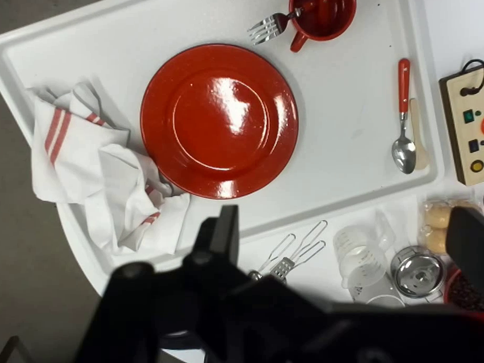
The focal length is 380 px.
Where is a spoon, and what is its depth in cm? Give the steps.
Pixel: (403, 122)
Endpoints: (404, 58), (404, 173)
Apparent span = 173 − 58 = 115 px
Physical span ≈ 18.8 cm
Depth = focal length × physical span / apparent span = 380 × 18.8 / 115 = 62.1 cm
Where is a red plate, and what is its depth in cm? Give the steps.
Pixel: (218, 122)
Endpoints: (175, 55), (263, 187)
Apparent span = √((263 − 175)² + (187 − 55)²) = 159 px
Physical span ≈ 25.5 cm
Depth = focal length × physical span / apparent span = 380 × 25.5 / 159 = 60.9 cm
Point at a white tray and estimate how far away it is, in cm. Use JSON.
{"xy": [353, 96], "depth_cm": 63.6}
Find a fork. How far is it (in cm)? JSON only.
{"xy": [269, 28], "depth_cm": 48.6}
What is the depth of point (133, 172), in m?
0.599
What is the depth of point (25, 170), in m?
1.410
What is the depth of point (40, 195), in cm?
63.8
